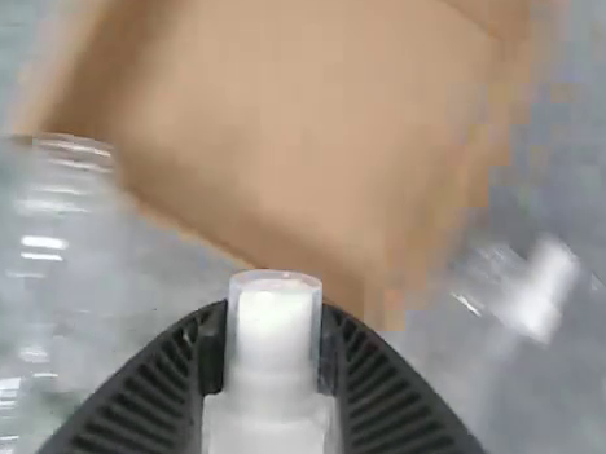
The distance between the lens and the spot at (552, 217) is 289 mm.
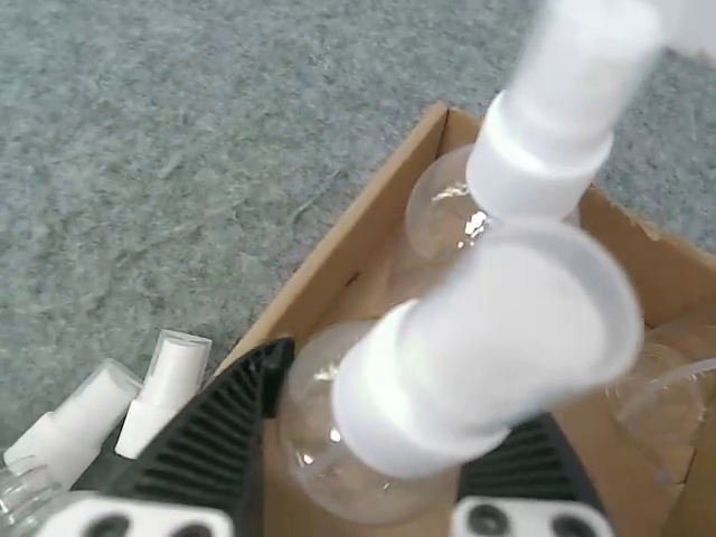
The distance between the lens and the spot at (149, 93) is 255 mm.
